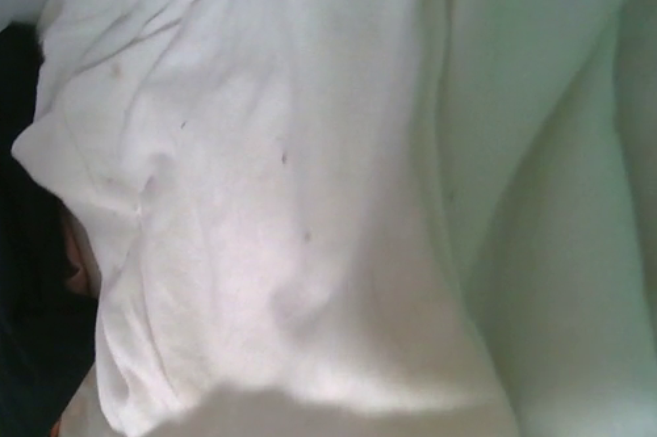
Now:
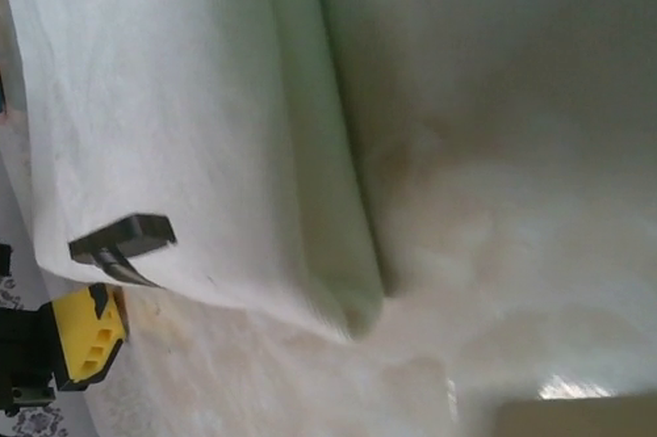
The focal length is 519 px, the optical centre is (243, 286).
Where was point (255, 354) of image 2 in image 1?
out of view
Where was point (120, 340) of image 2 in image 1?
out of view
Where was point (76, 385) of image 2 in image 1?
out of view
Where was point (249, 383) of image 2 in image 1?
out of view
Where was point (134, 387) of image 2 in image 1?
out of view
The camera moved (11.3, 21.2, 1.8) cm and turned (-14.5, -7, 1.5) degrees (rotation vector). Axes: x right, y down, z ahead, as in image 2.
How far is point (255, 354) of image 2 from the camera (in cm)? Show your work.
Match in image 1: out of view, so can't triangulate
Estimated depth ≈ 16.5 cm
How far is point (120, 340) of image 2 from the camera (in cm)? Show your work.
Match in image 1: out of view, so can't triangulate
Estimated depth ≈ 31.9 cm
